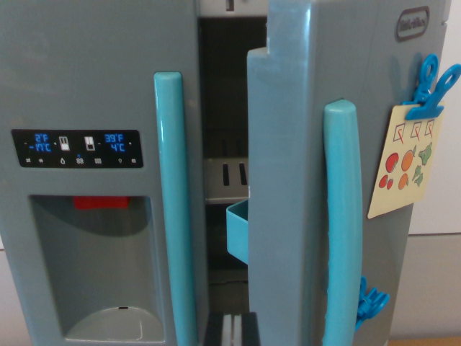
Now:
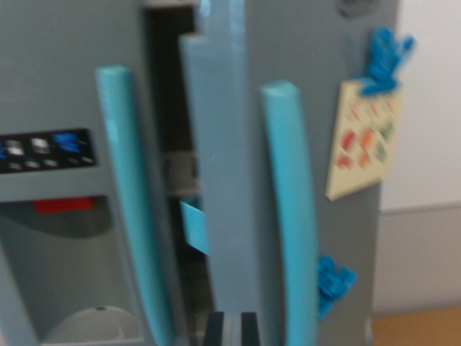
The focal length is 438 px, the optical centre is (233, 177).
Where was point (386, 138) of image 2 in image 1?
[424, 162]
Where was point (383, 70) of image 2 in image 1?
[429, 96]
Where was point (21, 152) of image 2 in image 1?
[68, 148]
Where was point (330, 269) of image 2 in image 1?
[362, 288]
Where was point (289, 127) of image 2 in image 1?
[345, 145]
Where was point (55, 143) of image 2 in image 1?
[103, 142]
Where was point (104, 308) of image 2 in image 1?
[128, 308]
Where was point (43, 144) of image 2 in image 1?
[91, 142]
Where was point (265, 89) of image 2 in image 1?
[325, 106]
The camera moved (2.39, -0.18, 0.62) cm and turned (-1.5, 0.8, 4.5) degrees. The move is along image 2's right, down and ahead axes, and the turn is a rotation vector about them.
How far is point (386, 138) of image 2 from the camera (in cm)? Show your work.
In image 1: (424, 162)
Lens distortion: small
Without the rotation = (424, 162) rotated by (1.5, -0.8, -4.5) degrees = (415, 136)
Parallax in x = 415 - 386 = 29 px
Pixels from centre = 415 - 233 = 182 px
Depth = (focal length * move right - pixels from centre * move ahead) / parallax = (438 * 2.39 - 182 * 0.62) / 29 = (1046.82 - 112.84) / 29 = 933.98 / 29 = 32.2 cm
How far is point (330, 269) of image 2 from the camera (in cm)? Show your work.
In image 1: (362, 288)
Lens distortion: small
Without the rotation = (362, 288) rotated by (1.5, -0.8, -4.5) degrees = (362, 265)
Parallax in x = 362 - 330 = 32 px
Pixels from centre = 362 - 233 = 129 px
Depth = (focal length * move right - pixels from centre * move ahead) / parallax = (438 * 2.39 - 129 * 0.62) / 32 = (1046.82 - 79.98) / 32 = 966.84 / 32 = 30.2 cm
